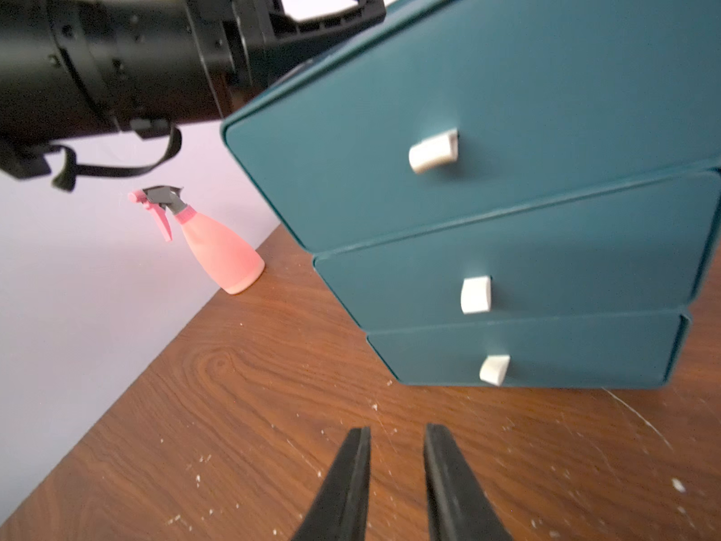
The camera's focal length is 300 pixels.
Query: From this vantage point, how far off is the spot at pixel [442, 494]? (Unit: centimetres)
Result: The camera is 6.7 cm from the spot at pixel [442, 494].
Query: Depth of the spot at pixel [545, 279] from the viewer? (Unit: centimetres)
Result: That's 14.8 cm.
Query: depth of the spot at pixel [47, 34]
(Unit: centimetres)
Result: 13.8 cm or so.
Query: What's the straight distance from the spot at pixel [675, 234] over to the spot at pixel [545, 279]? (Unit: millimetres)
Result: Best guess: 51 mm.
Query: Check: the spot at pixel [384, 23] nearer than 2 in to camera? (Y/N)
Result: N
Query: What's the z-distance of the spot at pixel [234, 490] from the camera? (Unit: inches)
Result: Estimated at 11.2 in.
